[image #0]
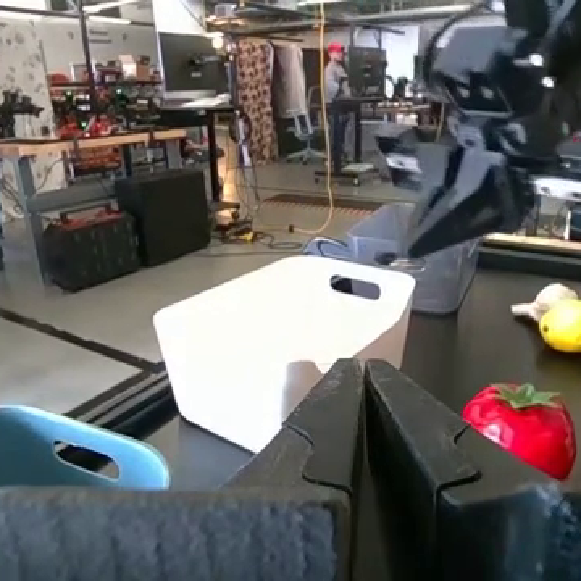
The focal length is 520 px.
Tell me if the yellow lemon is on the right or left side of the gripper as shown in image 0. Right.
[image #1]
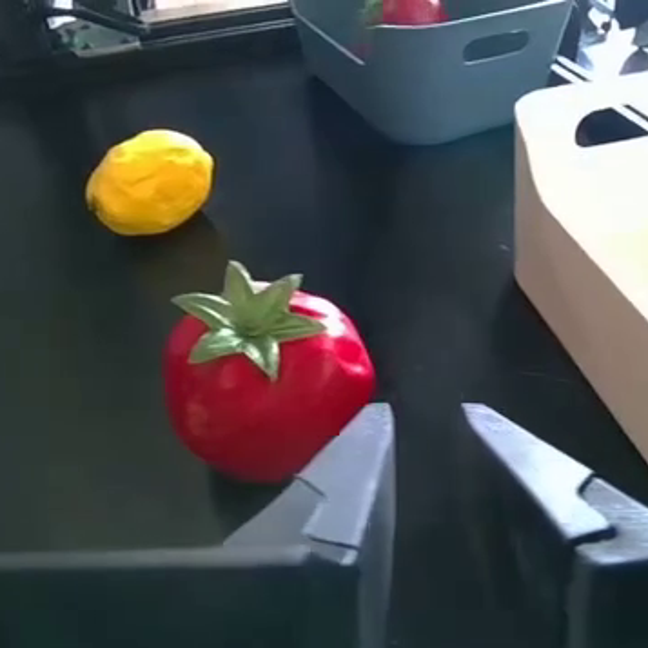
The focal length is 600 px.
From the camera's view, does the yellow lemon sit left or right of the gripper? Left.
